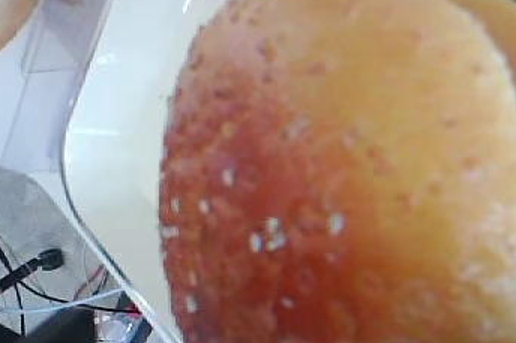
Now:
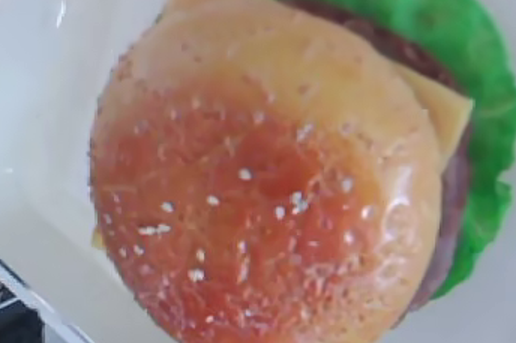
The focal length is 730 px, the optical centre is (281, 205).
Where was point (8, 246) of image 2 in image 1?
[115, 238]
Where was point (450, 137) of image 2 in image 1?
out of view
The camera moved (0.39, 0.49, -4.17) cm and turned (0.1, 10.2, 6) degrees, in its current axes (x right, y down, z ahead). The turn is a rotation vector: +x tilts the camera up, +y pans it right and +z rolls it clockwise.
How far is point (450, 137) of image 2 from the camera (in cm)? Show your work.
In image 1: out of view, so can't triangulate
Estimated depth ≈ 16.8 cm
